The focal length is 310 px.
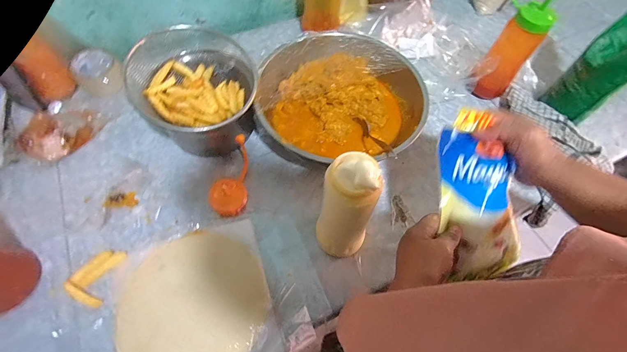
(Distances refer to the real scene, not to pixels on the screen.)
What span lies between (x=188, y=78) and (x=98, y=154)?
0.669 ft

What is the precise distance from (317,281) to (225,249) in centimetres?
14.8

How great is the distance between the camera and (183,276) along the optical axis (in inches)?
17.29

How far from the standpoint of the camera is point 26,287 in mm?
417

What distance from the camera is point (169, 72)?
1.658ft

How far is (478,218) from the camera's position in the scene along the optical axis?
37.7cm

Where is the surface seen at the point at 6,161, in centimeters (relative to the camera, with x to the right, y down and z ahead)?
(-48.2, -2.4, 48.3)

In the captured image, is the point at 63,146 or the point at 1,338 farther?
the point at 63,146

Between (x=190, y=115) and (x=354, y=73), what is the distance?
0.297m

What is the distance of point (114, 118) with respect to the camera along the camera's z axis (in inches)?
22.57

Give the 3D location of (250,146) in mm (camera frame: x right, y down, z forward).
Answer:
(-115, -54, 561)

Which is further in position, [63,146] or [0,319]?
[63,146]

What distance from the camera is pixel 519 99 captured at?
62.1 cm

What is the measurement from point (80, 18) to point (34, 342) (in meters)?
0.528

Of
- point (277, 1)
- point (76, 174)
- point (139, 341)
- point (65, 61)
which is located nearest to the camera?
point (139, 341)

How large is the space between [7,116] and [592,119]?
1.109 meters

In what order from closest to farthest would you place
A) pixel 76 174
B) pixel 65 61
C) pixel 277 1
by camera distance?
1. pixel 76 174
2. pixel 65 61
3. pixel 277 1

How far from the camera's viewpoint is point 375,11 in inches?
28.24

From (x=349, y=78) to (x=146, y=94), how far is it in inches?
13.53

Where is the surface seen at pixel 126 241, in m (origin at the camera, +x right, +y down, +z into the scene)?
(-0.282, 0.100, 0.464)

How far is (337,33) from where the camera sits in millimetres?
584

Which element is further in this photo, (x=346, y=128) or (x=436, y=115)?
(x=436, y=115)

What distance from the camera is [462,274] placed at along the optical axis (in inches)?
16.10
